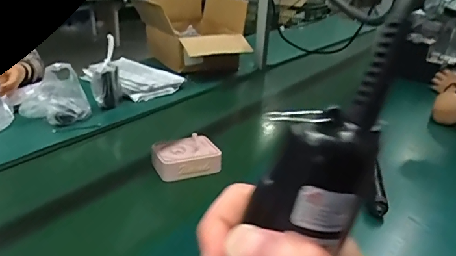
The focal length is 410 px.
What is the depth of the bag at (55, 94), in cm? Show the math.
Endpoints: (18, 109), (91, 109)
Real size ≈ 19.3 cm
Size in the image = 91 - 18 = 73 px
Depth = focal length * real size / size in the image = 410 * 19.3 / 73 = 108.4 cm
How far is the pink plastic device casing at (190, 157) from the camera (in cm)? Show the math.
Endpoints: (152, 165), (221, 151)
Real size ≈ 14.5 cm
Size in the image = sqrt((221 - 152)^2 + (165 - 151)^2) = 70 px
Depth = focal length * real size / size in the image = 410 * 14.5 / 70 = 84.9 cm
